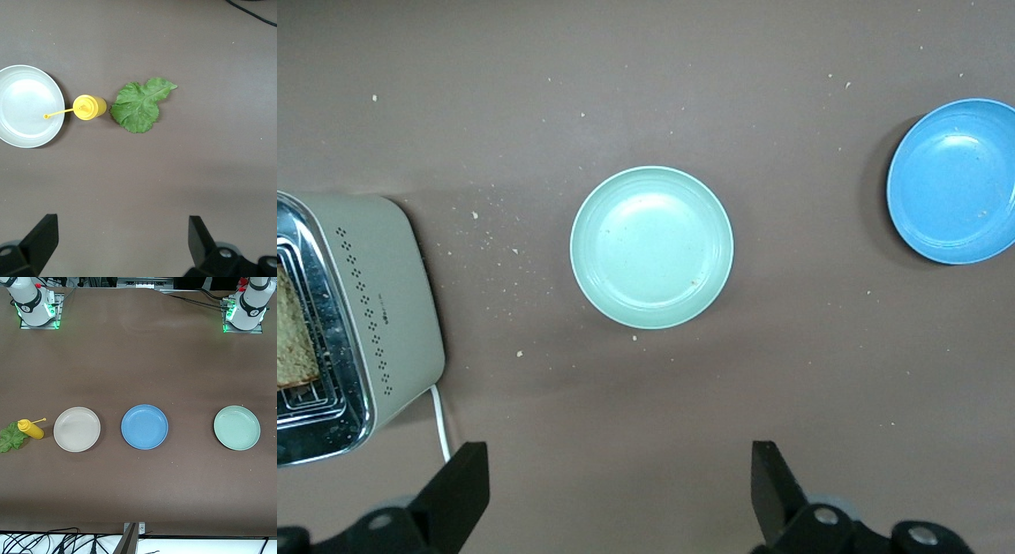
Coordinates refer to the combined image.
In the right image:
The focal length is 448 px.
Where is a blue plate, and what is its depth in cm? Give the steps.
Pixel: (955, 180)
Opposite edges: (950, 103), (950, 264)
Span in the image = 264 - 103 = 161 px
Physical span ~ 19.3 cm
Distance = focal length * physical span / span in the image = 448 * 19.3 / 161 = 53.7 cm
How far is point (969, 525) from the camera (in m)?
0.64
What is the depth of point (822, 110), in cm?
54.1
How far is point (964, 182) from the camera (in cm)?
54.9
